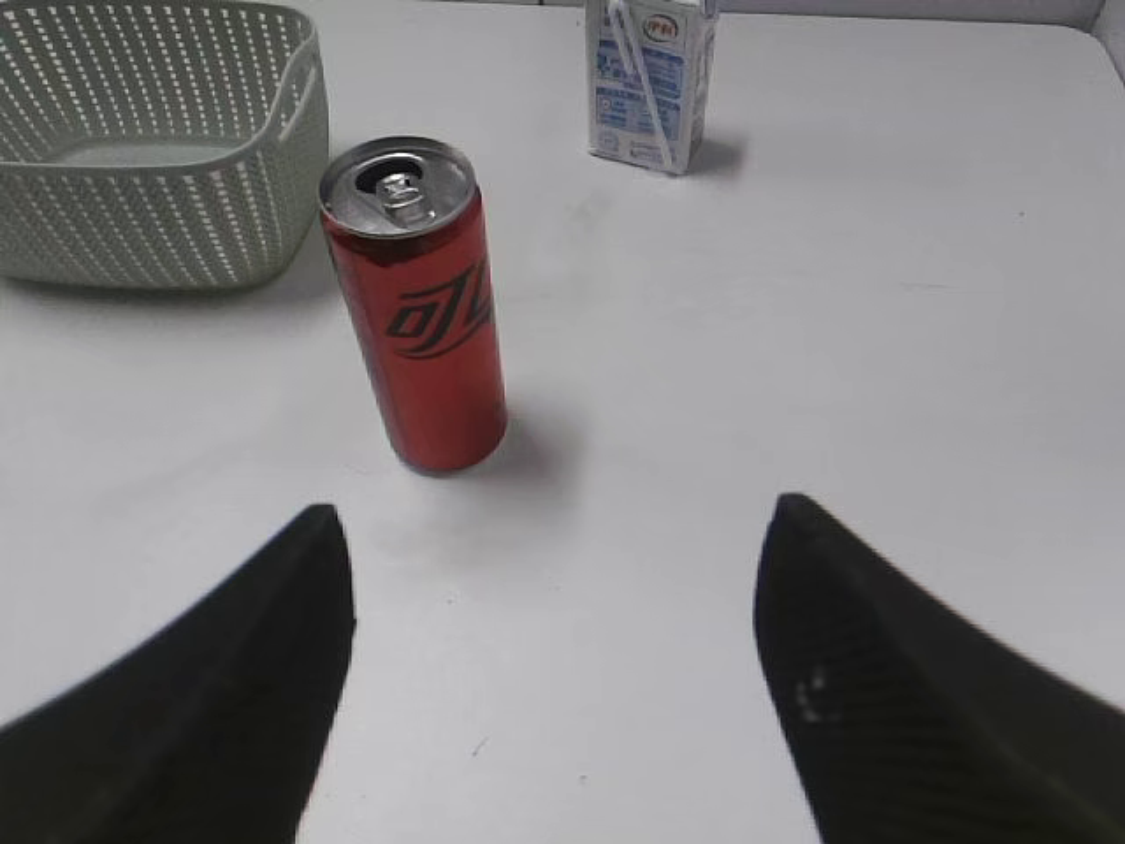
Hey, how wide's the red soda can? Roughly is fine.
5cm
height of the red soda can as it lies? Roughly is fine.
14cm
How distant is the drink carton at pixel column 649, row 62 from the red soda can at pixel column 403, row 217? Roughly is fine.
24cm
